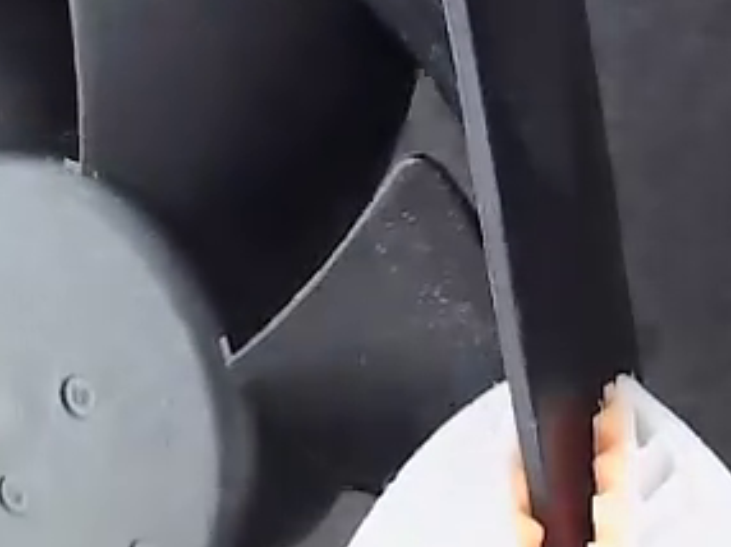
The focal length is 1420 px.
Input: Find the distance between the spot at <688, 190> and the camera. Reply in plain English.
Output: Seen from the camera, the spot at <688, 190> lies at a depth of 20.7 cm.
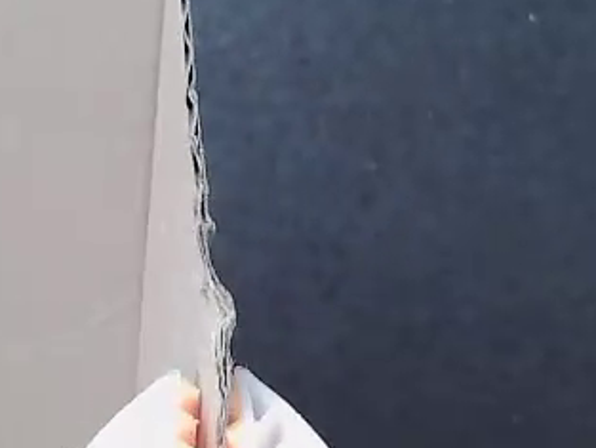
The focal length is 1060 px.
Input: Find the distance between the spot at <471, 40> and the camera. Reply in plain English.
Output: Seen from the camera, the spot at <471, 40> lies at a depth of 34.6 cm.
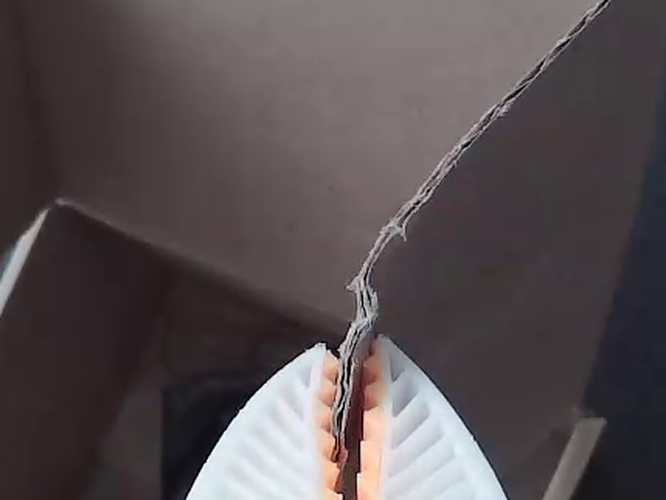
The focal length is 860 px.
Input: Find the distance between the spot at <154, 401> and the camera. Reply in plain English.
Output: Seen from the camera, the spot at <154, 401> lies at a depth of 32.7 cm.
